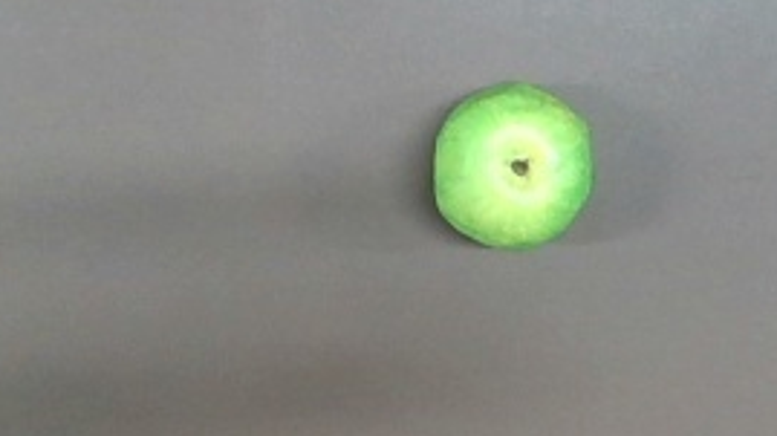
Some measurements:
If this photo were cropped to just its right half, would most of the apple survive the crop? Yes
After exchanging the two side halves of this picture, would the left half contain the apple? Yes
